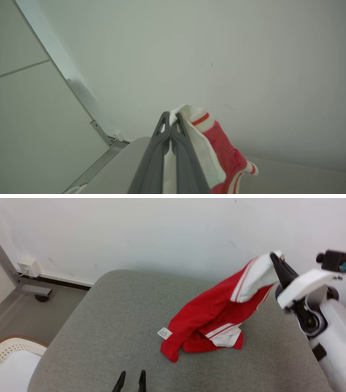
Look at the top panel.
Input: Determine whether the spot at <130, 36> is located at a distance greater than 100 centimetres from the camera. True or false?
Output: False.
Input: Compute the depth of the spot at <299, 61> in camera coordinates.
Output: 12.0 inches.
